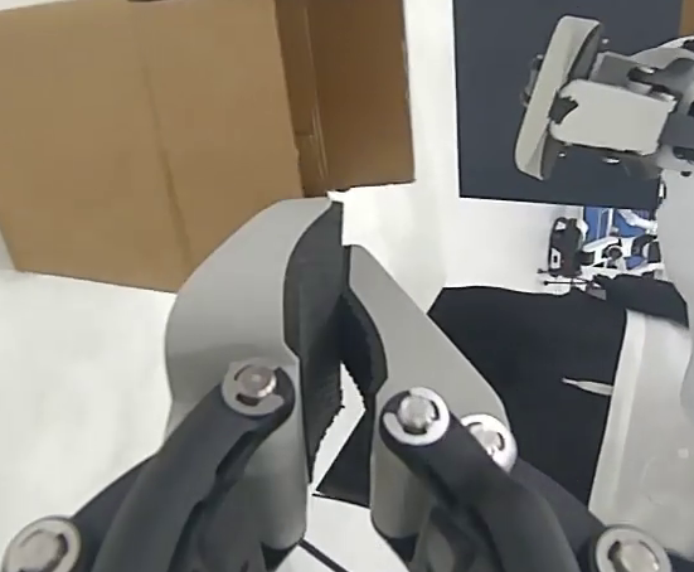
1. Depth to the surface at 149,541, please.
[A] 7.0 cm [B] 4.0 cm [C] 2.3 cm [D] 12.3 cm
[A]
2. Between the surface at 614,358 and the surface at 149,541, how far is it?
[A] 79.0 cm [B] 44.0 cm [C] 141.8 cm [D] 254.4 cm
[A]
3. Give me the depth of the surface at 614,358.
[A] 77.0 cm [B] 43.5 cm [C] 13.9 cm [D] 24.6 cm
[A]
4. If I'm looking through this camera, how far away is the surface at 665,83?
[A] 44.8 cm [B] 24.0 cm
[B]
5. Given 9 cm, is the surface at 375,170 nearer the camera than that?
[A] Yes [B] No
[B]
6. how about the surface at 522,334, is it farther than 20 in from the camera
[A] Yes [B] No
[A]
